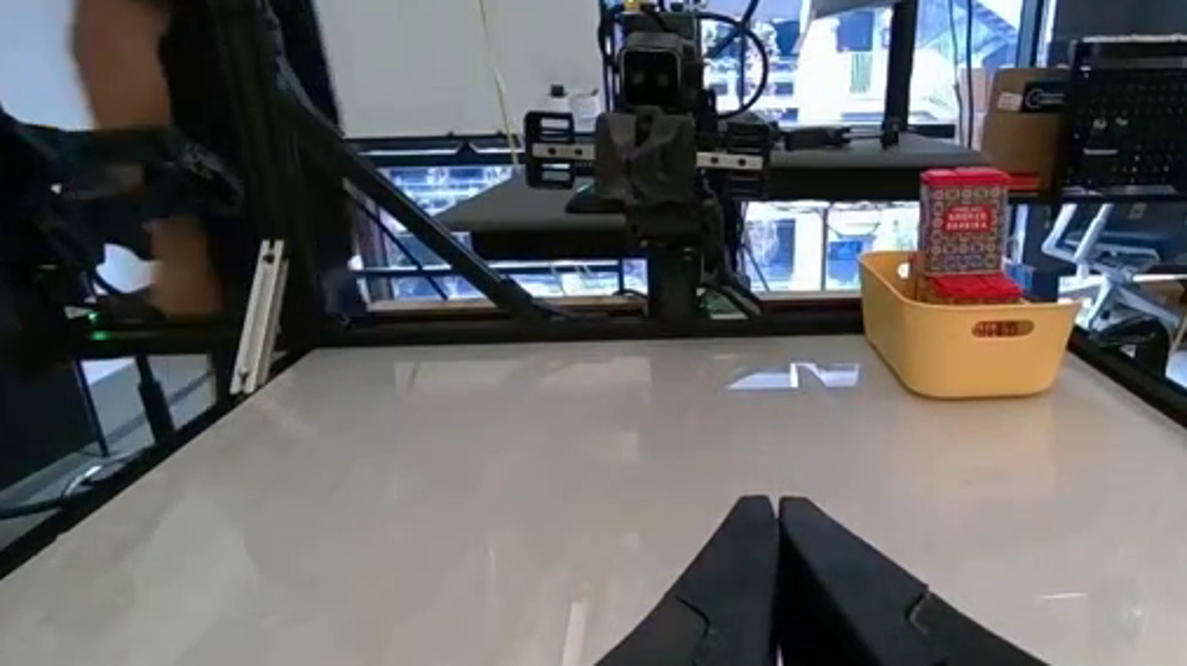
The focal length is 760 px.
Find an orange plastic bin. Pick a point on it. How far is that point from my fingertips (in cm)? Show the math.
Where the fingertips would meet: at (778, 528), depth ≈ 10.9 cm
Orange plastic bin: at (962, 350), depth ≈ 56.3 cm
Ahead = object depth − fingertip depth = 56.3 − 10.9 = 45.4 cm
Right of the fingertips ≈ 18.1 cm
Down from the fingertips ≈ -5.4 cm
Distance = √(ahead² + right² + down²) = √(45.4² + 18.1² + (-5.4)²) = 49.2 cm
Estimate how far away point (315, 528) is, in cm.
42.1
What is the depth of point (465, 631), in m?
0.34
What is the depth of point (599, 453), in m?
0.51
